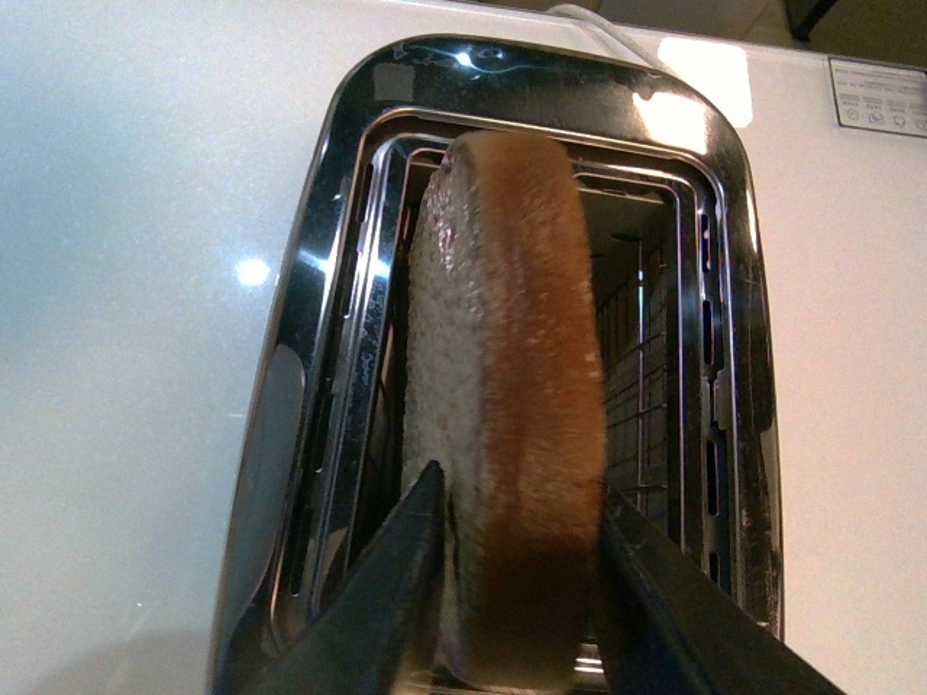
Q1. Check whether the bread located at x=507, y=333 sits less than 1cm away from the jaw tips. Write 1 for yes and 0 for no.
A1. 0

